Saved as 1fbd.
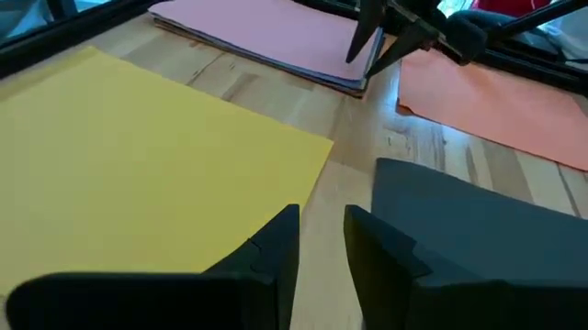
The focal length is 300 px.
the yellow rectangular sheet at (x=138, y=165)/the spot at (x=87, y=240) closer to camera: The spot at (x=87, y=240).
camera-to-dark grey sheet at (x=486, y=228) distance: 26.9 cm.
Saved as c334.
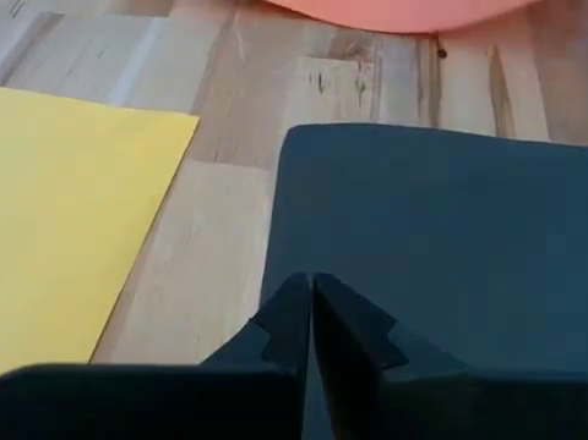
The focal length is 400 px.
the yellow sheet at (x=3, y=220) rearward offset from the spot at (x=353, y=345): 10.4 cm.
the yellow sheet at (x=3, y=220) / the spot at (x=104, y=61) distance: 11.1 cm.
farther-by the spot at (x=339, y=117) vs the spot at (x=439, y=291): 4.8 cm.
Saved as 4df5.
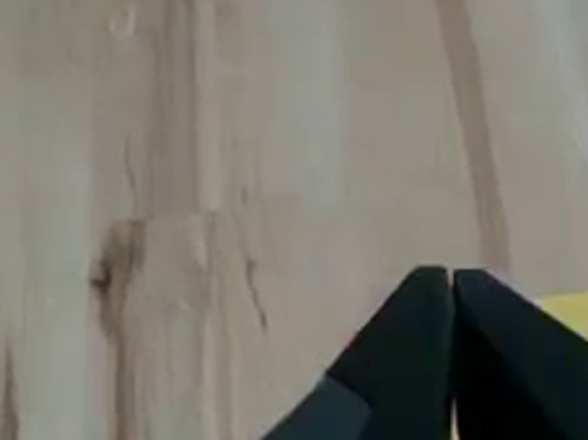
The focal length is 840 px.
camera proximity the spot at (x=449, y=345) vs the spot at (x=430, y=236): The spot at (x=449, y=345).
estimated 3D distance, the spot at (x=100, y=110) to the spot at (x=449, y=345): 24.6 cm.
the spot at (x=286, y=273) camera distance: 27.9 cm.
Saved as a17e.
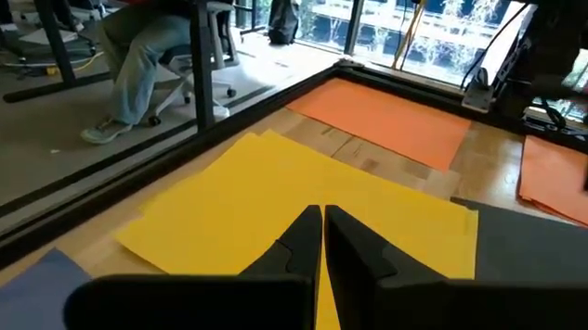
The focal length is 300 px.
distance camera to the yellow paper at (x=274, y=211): 33.3 cm.
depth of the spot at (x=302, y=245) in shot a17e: 7.0 cm.
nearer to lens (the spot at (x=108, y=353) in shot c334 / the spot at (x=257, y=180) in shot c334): The spot at (x=108, y=353) in shot c334.
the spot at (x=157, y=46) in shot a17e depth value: 163.9 cm.
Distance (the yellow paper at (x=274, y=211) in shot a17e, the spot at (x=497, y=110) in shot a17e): 50.6 cm.
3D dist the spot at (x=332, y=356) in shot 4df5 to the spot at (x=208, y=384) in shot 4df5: 3.9 cm.
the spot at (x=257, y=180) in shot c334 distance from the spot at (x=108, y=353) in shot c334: 9.6 cm.
